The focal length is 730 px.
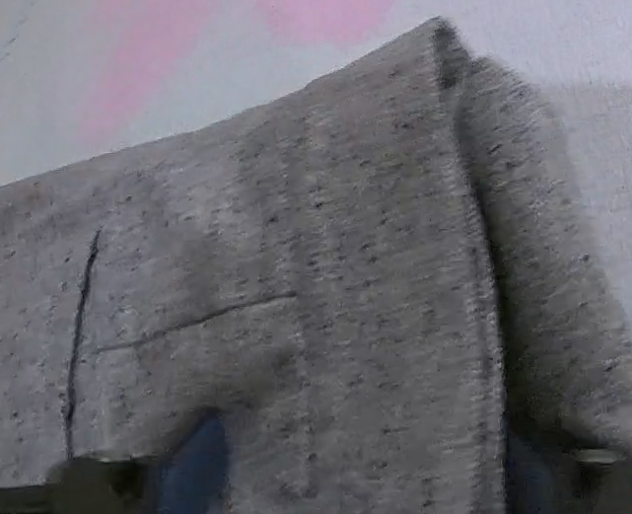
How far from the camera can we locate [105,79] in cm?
40.1

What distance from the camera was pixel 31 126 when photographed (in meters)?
0.434

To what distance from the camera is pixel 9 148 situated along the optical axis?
1.443 feet

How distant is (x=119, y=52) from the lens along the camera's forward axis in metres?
0.406

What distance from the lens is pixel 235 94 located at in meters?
0.318

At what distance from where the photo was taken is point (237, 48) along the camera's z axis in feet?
1.100

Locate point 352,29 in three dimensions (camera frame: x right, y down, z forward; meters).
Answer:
(0.014, -0.094, 0.293)

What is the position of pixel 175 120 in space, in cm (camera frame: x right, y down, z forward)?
(-6.6, -6.4, 33.7)

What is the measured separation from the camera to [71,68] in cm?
43.7

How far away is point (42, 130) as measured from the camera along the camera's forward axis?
1.381ft

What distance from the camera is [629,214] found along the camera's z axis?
18.9 centimetres
